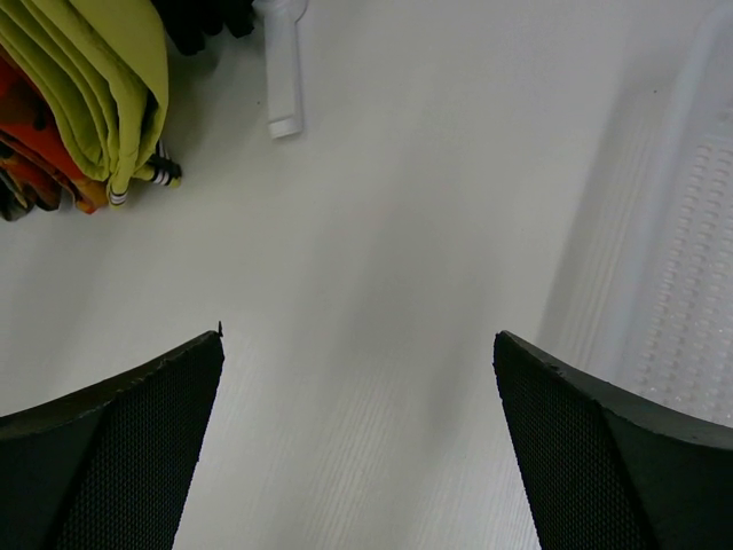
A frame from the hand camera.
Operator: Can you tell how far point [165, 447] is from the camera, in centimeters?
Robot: 10.6 cm or so.
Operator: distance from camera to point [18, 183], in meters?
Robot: Close to 0.445 m.
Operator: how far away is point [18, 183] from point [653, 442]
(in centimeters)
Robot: It's about 55.8 cm.
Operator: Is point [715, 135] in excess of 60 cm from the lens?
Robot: no
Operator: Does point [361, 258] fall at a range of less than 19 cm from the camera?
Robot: no
